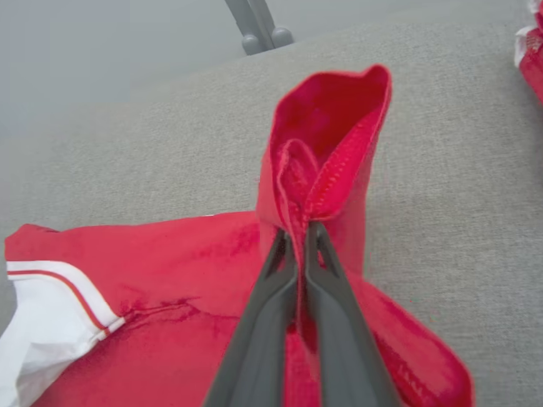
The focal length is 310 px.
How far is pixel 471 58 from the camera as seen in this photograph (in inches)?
9.71

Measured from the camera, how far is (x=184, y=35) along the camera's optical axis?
66.5 cm

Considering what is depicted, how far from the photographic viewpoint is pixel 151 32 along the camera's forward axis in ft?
2.183

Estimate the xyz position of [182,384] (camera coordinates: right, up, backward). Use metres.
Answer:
(-0.058, -0.118, -0.201)

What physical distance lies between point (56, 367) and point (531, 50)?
399 mm

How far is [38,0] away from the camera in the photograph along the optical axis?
2.047ft

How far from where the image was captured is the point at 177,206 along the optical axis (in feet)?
0.917

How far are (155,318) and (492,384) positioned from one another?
211 mm

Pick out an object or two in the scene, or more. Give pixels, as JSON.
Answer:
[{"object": "red hem", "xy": [328, 139]}]

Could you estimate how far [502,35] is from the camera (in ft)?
0.814

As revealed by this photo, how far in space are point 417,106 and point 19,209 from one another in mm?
458

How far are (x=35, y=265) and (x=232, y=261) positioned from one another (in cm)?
18.5

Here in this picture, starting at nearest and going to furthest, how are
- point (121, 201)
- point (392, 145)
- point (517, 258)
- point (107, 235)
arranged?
point (517, 258) → point (392, 145) → point (107, 235) → point (121, 201)

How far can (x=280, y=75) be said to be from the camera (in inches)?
12.89

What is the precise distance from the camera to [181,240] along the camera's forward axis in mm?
247

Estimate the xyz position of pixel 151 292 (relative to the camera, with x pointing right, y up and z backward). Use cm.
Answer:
(-8.7, -6.5, -22.8)

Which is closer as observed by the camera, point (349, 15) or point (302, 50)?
point (302, 50)

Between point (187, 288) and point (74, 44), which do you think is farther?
point (74, 44)
